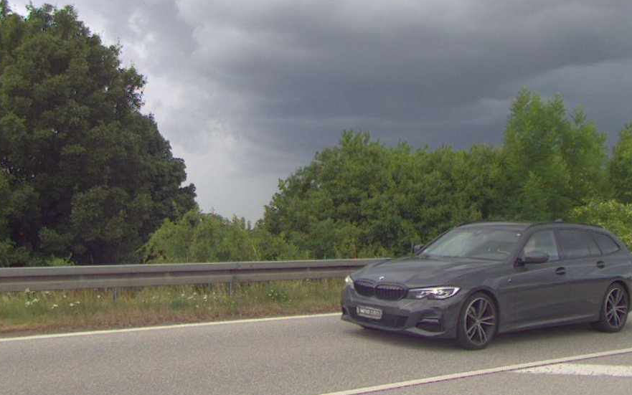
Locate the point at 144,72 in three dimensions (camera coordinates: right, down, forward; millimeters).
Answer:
(-5614, -3929, 22575)

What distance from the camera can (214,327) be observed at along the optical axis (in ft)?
29.0

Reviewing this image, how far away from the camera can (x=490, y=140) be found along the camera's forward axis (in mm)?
24759

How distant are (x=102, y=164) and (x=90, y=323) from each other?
1131cm

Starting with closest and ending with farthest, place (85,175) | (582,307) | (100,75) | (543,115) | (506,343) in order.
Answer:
(506,343)
(582,307)
(85,175)
(100,75)
(543,115)

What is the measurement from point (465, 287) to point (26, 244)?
14.1m

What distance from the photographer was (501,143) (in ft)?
75.5

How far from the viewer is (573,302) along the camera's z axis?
974 centimetres

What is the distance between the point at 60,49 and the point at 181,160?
22.8 metres

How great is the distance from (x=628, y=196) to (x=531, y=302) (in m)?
22.3

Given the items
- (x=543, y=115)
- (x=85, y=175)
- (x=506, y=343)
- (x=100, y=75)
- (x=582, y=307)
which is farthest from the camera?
(x=543, y=115)

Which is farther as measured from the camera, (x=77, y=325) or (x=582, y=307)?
(x=582, y=307)

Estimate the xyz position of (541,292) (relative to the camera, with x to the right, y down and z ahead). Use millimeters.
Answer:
(2735, 1143, 9300)

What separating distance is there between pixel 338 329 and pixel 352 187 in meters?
13.1

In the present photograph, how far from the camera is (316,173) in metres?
23.3

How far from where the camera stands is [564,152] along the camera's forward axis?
72.6 feet

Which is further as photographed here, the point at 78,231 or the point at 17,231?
the point at 17,231

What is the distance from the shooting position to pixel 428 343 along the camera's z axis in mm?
8352

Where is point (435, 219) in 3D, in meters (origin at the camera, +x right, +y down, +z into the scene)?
(3.25, 0.61, 20.77)

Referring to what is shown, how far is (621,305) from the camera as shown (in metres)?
10.6

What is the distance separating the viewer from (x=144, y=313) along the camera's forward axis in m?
9.29

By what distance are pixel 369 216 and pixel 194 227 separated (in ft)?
30.8

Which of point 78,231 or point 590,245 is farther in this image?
point 78,231
